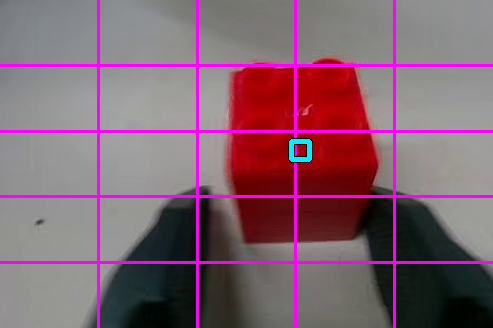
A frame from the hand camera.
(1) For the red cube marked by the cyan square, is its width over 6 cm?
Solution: No
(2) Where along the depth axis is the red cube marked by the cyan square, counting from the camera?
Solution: Roughly 7.9 cm.
